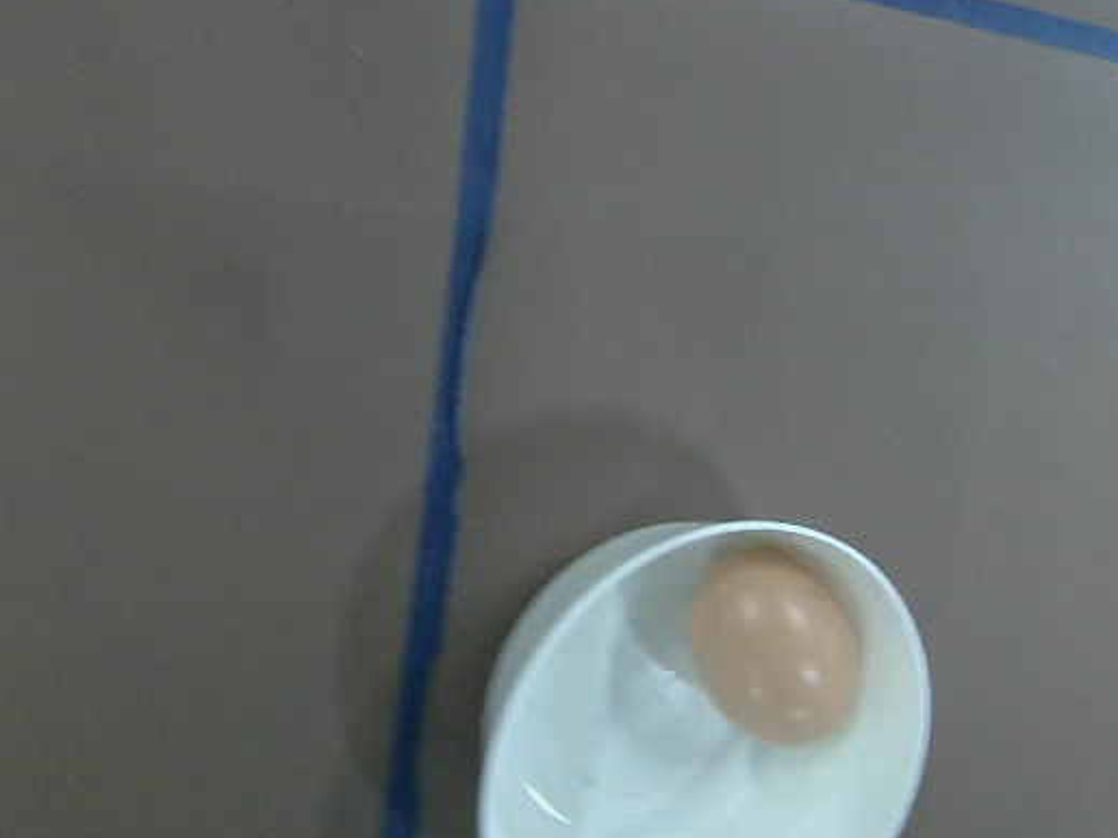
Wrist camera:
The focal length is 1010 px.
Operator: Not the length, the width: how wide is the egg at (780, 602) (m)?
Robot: about 0.048 metres
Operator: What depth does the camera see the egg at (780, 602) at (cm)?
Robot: about 28.3 centimetres
